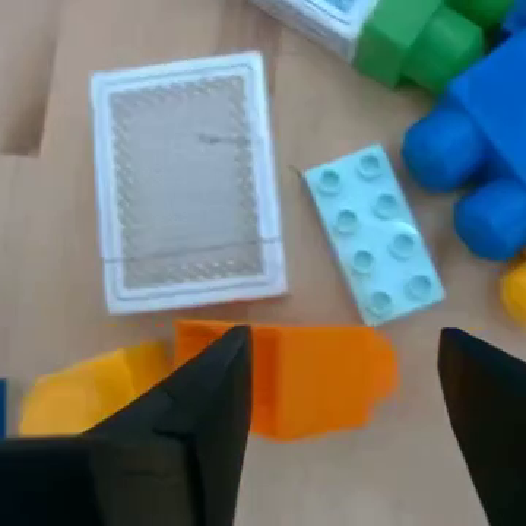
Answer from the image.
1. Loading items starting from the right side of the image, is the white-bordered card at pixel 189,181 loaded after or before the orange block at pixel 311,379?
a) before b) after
b)
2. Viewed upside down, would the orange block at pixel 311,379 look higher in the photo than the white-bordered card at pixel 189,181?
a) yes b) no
a)
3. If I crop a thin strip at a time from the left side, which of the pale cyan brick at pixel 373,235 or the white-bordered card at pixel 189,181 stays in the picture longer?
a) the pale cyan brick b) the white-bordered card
a)
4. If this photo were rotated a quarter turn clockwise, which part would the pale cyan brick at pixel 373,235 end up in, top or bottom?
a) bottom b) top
a)
